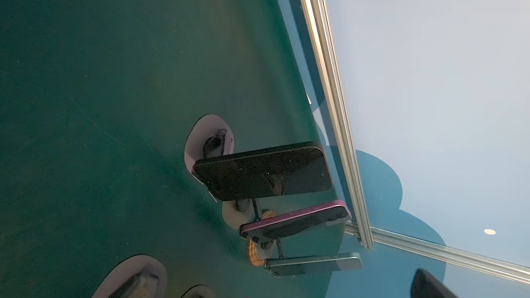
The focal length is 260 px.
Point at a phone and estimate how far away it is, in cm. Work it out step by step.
Location: (281, 171)
Endpoints: (203, 183), (327, 164)
Size in the image = sqrt((327 - 203)**2 + (183 - 164)**2) = 125 px
Real size ~ 14.3 cm
Depth = focal length * real size / size in the image = 260 * 14.3 / 125 = 29.7 cm
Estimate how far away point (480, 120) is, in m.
0.47
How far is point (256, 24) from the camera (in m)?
0.41
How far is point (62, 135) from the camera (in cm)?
20.8
